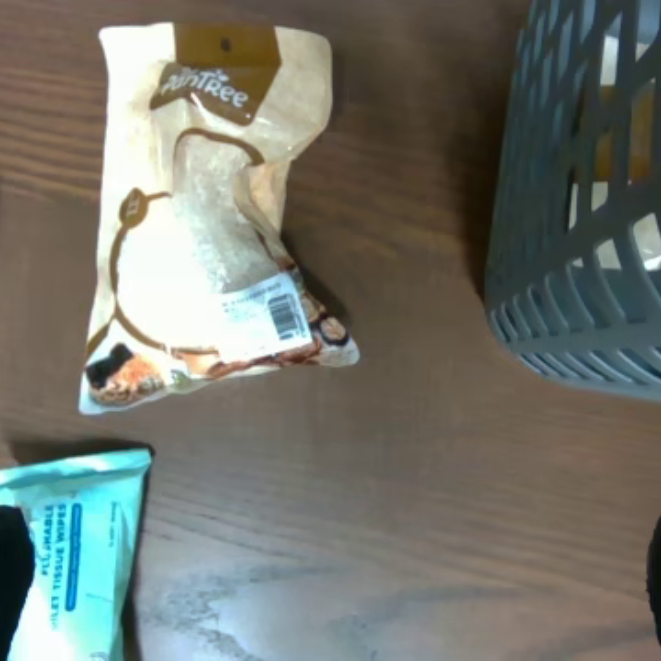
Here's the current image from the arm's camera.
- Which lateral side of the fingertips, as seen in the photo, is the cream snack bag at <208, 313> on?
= left
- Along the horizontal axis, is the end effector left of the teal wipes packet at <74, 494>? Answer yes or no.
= no
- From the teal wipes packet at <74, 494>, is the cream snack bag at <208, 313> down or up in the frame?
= up
